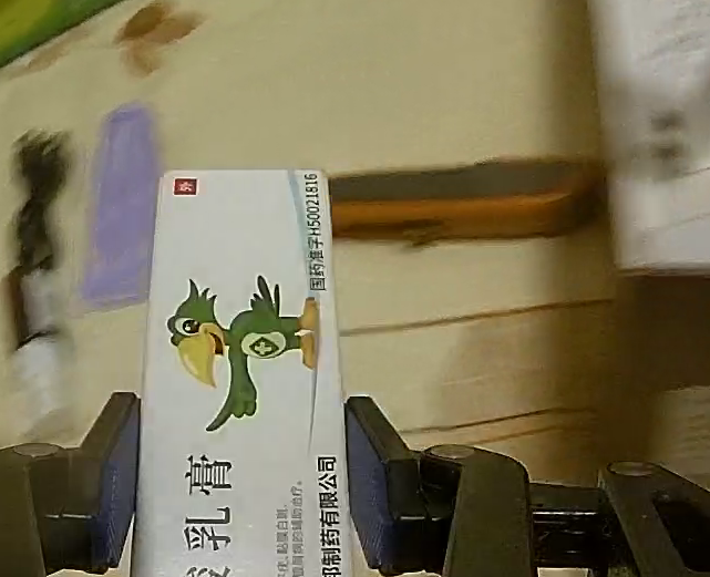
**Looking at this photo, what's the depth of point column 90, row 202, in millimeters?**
405 millimeters

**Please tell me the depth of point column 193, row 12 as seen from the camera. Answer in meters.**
0.502 meters

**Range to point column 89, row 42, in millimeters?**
508 millimeters

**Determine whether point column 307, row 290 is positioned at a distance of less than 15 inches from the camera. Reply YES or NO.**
YES

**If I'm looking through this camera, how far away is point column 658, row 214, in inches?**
12.7 inches

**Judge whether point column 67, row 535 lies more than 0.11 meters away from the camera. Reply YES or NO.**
NO

